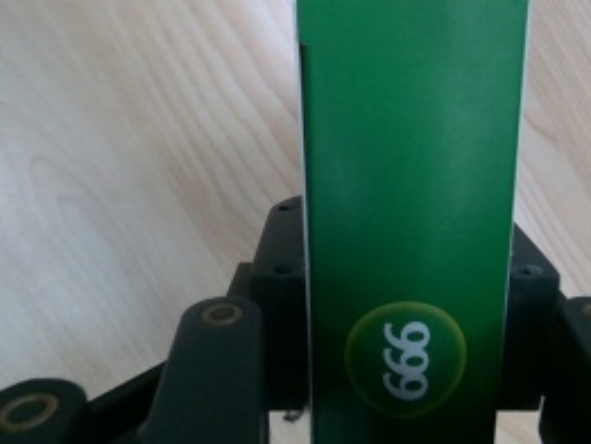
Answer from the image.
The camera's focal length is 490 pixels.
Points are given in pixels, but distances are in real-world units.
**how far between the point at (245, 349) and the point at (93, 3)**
21.8 centimetres.

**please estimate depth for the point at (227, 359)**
6.7 centimetres.

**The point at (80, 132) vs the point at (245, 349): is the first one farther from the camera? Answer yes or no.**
Yes.

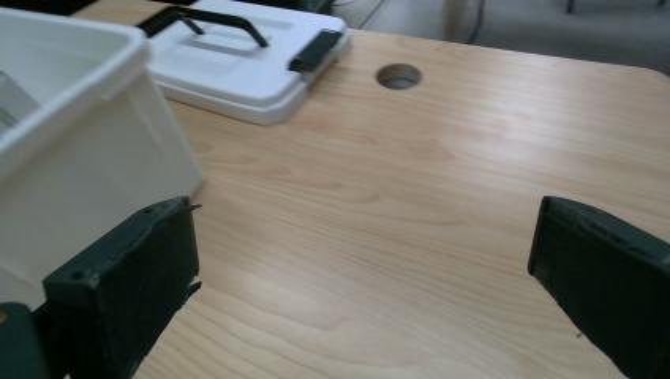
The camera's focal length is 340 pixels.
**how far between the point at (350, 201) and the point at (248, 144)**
11.6 centimetres.

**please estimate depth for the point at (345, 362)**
19.7 centimetres.

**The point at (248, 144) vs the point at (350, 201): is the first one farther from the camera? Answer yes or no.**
Yes.

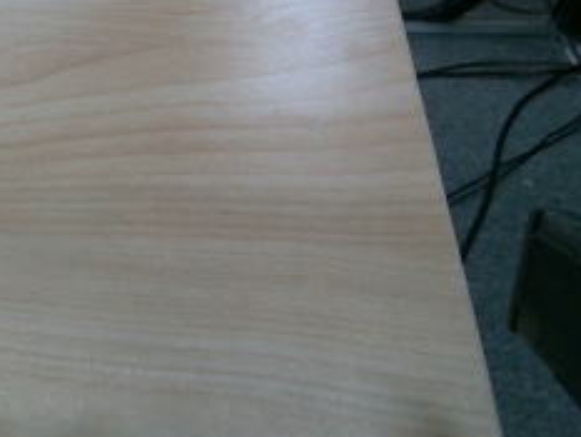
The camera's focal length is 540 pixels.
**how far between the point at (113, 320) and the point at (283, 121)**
8.1 centimetres.

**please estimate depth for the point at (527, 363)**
79.8 centimetres.

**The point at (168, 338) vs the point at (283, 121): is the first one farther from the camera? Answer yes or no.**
No.

